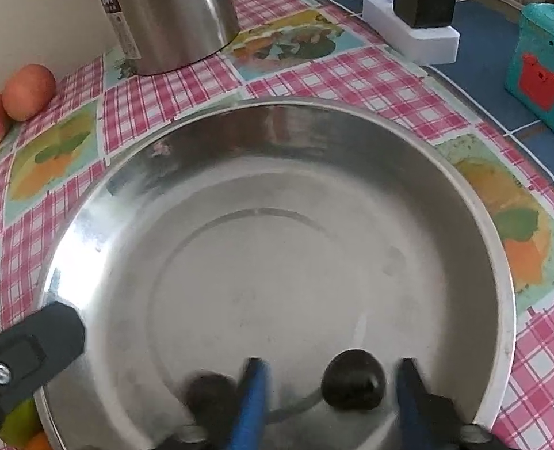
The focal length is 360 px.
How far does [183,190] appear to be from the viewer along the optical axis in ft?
0.689

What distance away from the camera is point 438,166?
0.504 ft

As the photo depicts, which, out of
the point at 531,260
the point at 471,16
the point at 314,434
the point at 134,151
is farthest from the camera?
the point at 471,16

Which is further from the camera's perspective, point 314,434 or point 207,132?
point 207,132

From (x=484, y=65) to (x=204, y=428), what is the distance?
0.330 m

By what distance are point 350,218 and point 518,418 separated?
130mm

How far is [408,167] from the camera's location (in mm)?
168

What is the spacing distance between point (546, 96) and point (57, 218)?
0.372 meters

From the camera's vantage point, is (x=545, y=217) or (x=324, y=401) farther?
(x=545, y=217)

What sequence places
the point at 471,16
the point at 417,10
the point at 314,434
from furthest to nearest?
the point at 471,16 → the point at 417,10 → the point at 314,434

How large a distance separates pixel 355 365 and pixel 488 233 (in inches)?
3.13

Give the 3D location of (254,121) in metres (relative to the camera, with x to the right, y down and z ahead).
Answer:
(-0.014, -0.062, 0.204)

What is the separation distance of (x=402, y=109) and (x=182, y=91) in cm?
17.9

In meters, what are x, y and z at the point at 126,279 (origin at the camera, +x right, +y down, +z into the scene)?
(-0.086, 0.028, 0.187)

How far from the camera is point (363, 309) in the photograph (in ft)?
0.511

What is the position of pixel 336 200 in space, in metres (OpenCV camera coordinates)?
(0.032, -0.013, 0.189)

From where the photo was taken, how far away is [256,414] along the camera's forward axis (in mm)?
91

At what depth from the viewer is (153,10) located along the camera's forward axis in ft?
0.860

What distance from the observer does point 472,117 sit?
0.214 meters

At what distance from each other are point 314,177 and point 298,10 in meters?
0.262

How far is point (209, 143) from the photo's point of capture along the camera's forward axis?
0.209 meters

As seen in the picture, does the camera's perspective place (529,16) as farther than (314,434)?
Yes

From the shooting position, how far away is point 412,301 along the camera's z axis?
0.150m
